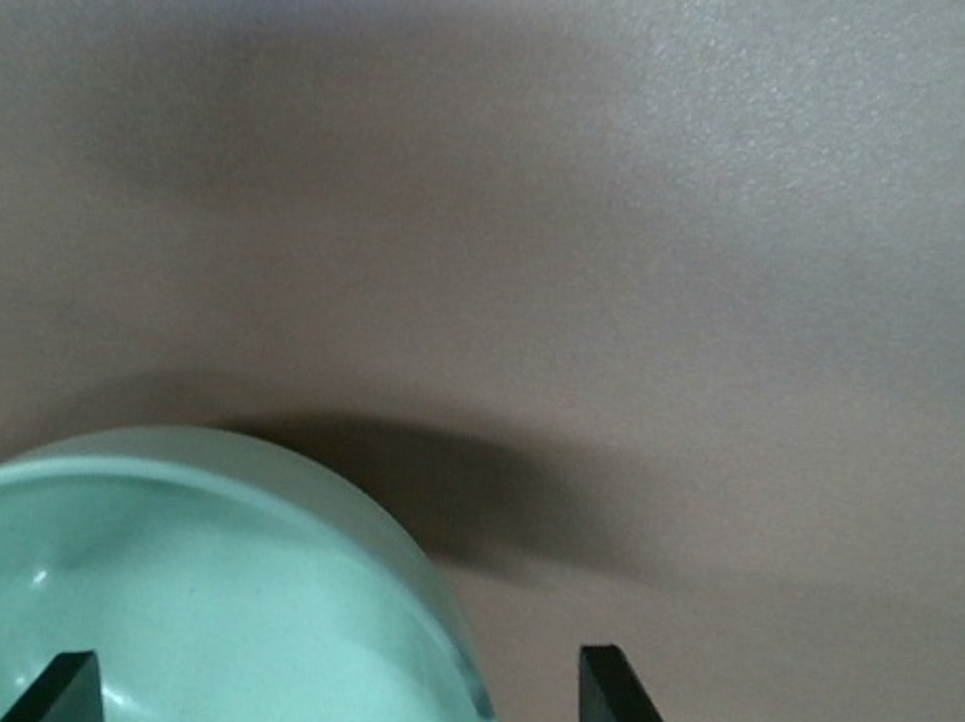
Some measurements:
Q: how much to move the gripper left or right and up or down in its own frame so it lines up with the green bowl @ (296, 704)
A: 0.5 in left and 1.1 in down
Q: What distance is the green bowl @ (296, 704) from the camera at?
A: 7.8 in
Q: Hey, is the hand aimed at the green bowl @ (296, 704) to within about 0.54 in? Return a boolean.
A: false
